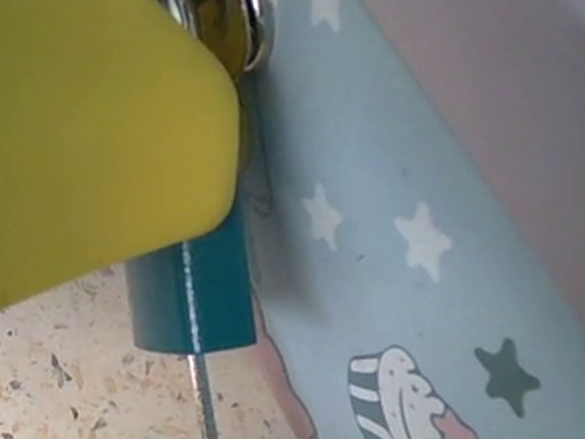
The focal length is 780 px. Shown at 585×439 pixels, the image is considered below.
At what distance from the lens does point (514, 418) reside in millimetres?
68

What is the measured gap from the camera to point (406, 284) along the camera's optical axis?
0.243 feet

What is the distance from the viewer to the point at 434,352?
74 mm

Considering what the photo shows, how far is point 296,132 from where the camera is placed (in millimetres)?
81

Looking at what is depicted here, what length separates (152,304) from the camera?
76 mm

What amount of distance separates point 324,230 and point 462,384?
21 mm

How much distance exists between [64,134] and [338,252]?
3.6 cm

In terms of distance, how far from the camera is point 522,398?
0.07m

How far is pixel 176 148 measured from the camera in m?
0.07

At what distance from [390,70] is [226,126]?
0.050ft

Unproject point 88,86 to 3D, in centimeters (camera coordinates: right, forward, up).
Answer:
(-1.5, 5.6, 0.9)

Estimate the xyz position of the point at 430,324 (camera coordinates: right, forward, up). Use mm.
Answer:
(13, 73, -10)

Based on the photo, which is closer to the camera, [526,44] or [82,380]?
[526,44]

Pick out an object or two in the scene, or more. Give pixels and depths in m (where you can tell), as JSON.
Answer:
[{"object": "padlock", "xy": [192, 294], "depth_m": 0.074}, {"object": "key", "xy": [212, 436]}]

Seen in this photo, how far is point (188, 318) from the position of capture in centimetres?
7.4

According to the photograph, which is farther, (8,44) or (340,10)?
(340,10)

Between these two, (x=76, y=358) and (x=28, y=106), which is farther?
(x=76, y=358)

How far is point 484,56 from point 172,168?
1.01 inches
